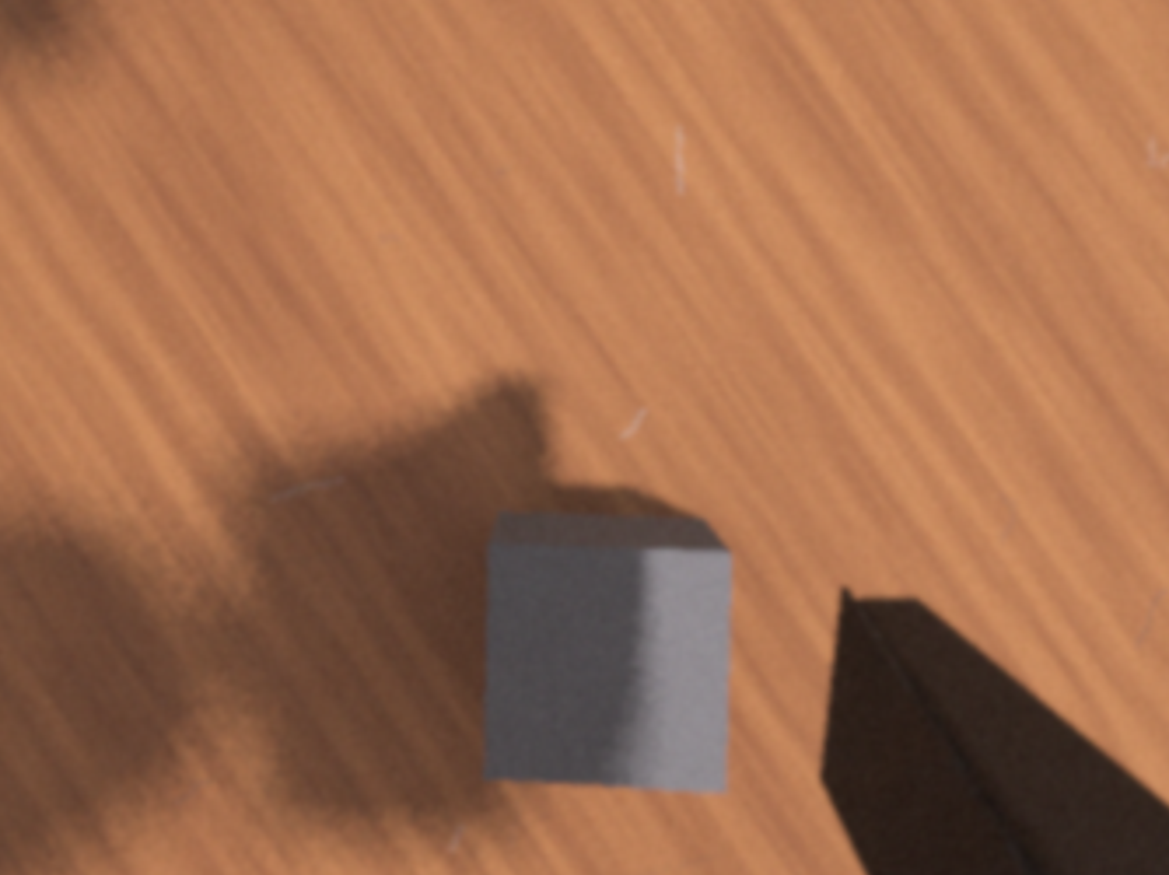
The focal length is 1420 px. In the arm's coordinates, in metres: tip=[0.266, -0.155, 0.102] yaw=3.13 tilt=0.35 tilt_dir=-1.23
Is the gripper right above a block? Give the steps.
Block: pixel (607, 652)
Where the gripper would land: (448, 539)
Gap right in the picture ≈ 0.018 m
Gap up in the picture ≈ -0.008 m
Picture right, in the arm's axes = (cos(yaw), sin(yaw)) = (cos(3.13), sin(3.13)) = (-1.000, 0.012)
Picture up, in the arm's axes = (-sin(yaw), cos(yaw)) = (-0.012, -1.000)
Move = gap right * picture right + gap up * picture up = 0.018 * (-1.000, 0.012) + (-0.008) * (-0.012, -1.000) = (-0.018, 0.008) m
New position = tip + move = (0.266, -0.155) + (-0.018, 0.008) = (0.248, -0.147) m
Length of the move = sqrt((-0.018)^2 + 0.008^2) = 0.01970 m
Lined up (within 0.02 m)? 0.01970 < 0.02, so yes
